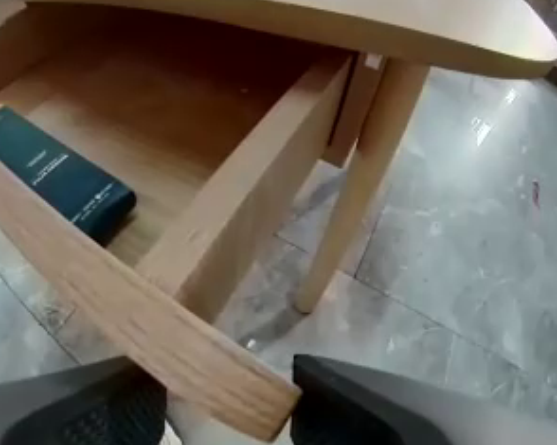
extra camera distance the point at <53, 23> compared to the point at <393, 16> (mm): 111
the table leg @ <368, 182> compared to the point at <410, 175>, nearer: table leg @ <368, 182>
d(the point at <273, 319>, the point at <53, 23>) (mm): 519
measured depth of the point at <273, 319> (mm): 465
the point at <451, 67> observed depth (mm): 116
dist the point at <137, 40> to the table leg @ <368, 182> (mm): 277
